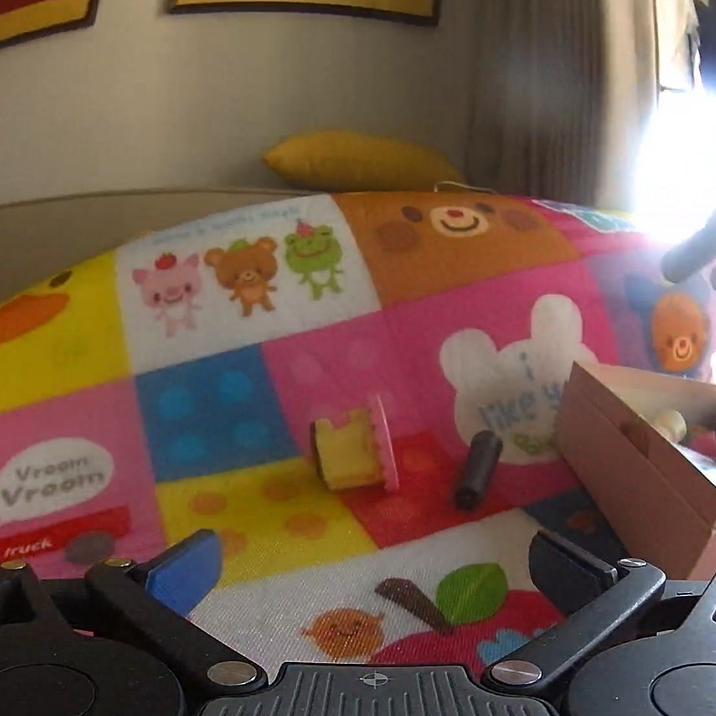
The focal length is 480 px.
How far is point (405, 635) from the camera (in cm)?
18.1
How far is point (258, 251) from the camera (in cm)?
35.6
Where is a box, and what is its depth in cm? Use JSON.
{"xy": [660, 504], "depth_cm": 21.2}
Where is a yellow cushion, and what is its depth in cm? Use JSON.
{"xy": [330, 161], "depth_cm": 83.8}
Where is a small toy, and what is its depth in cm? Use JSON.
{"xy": [352, 448], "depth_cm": 25.9}
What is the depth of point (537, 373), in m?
0.373
